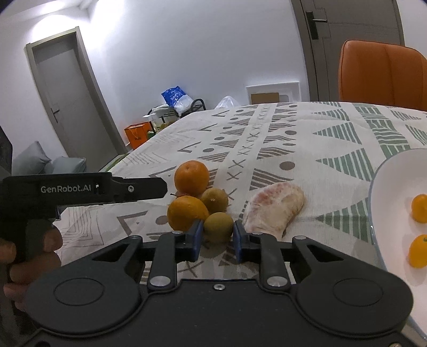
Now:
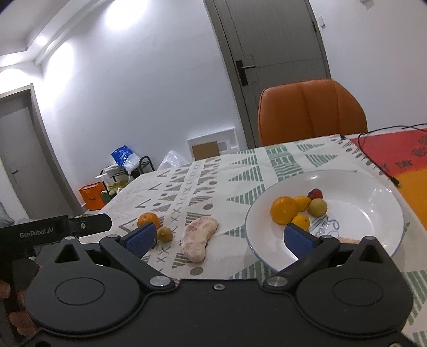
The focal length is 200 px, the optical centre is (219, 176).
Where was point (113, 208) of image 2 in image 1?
[149, 149]
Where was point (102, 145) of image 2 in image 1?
[152, 84]
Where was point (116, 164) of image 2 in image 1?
[166, 104]
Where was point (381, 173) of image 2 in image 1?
out of view
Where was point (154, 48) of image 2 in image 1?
out of view
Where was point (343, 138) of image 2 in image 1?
out of view
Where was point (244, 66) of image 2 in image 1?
[315, 18]
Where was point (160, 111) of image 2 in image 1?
[219, 54]
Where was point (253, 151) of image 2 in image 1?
[337, 104]
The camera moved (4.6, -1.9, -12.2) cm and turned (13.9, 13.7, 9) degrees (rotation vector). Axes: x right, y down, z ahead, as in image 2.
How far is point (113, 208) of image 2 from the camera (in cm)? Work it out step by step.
Same point in image 1: (149, 149)
Lens distortion: too large to triangulate
Depth ~ 46.6 cm
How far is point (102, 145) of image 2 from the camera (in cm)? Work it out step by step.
Same point in image 1: (152, 84)
Lens distortion: too large to triangulate
Depth ~ 196.9 cm
